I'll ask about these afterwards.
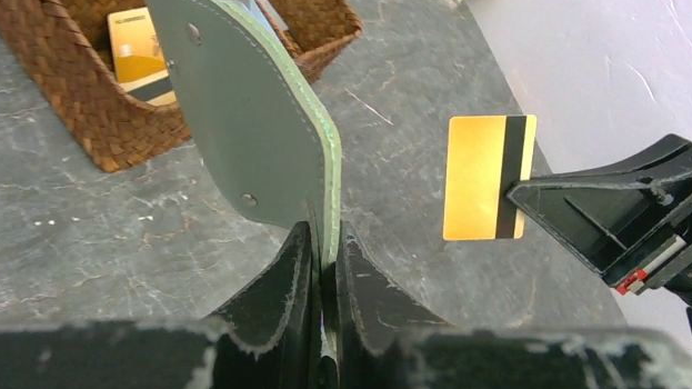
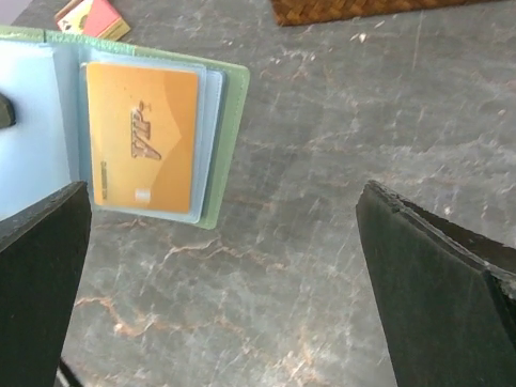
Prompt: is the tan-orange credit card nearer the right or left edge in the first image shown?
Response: right

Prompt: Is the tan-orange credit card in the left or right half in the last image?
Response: left

